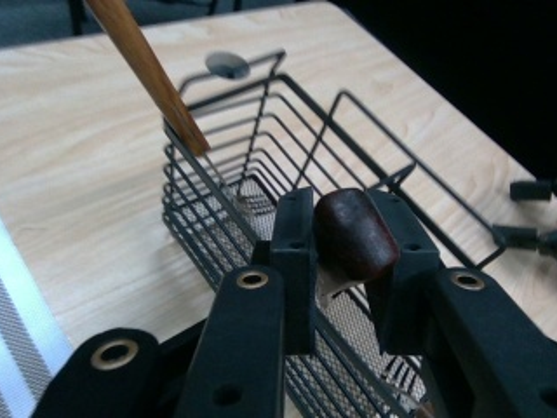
> Work out how far the leaning handle at <147, 70> is from the camera's viewpoint.
Maybe 14.4 centimetres.
> Okay, the spot at pixel <25, 110> versus the dark brown handle at <354, 229>: which one's closer to the camera?
The dark brown handle at <354, 229> is in front.
> how far the leaning handle at <147, 70> from the dark brown handle at <354, 229>
Close to 10.8 centimetres.
> How far away does the spot at pixel <350, 89> sit from the point where this was shot?
Looks like 45.6 centimetres.
> Please report the distance between the lens and the spot at pixel <112, 164>.
It's roughly 31.1 centimetres from the lens.
> Along the viewing direction, how far away is the spot at pixel <148, 305>?
About 25.6 centimetres from the camera.
> Estimate the distance from the camera to the spot at pixel <366, 37>.
Somewhere near 53.9 centimetres.
> Nearer to camera: the spot at pixel <359, 168>, or the spot at pixel <234, 94>?
The spot at pixel <234, 94> is the nearer one.
